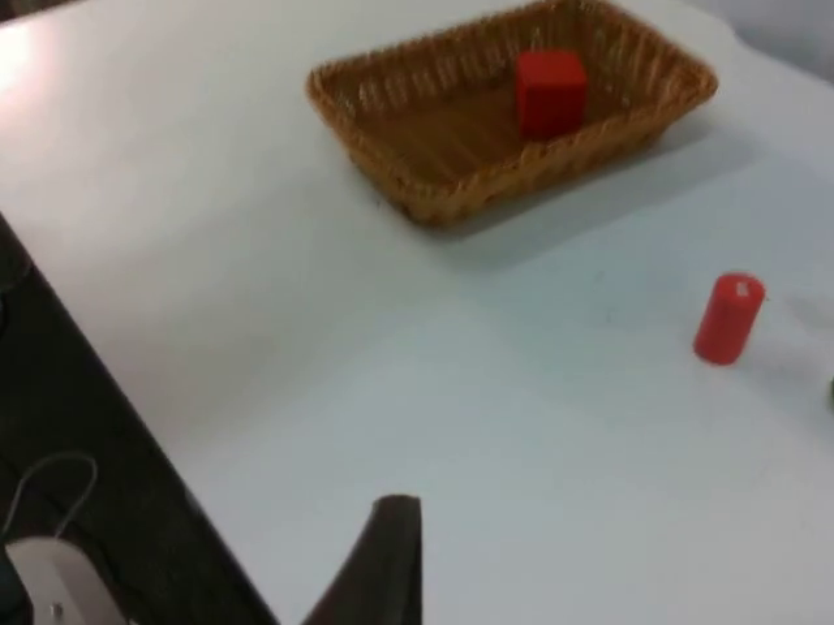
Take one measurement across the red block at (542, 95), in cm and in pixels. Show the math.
Actual size: about 5.3 cm
Edges: (516, 95), (585, 95)
Apparent size = 585 - 516 = 69 px
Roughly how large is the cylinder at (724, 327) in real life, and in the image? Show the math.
Actual size: about 6.2 cm
Edges: (711, 362), (746, 274)
Apparent size = sqrt((746 - 711)^2 + (362 - 274)^2) = 95 px
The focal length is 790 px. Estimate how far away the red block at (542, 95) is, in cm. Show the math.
Distance from the camera = focal length * actual size / apparent size = 790 * 5.3 / 69 = 60.7 cm
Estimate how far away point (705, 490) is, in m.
0.45
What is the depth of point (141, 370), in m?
0.51
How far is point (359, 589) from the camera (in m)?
0.09
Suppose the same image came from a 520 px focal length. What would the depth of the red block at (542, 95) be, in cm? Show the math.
Distance from the camera = focal length * actual size / apparent size = 520 * 5.3 / 69 = 39.9 cm
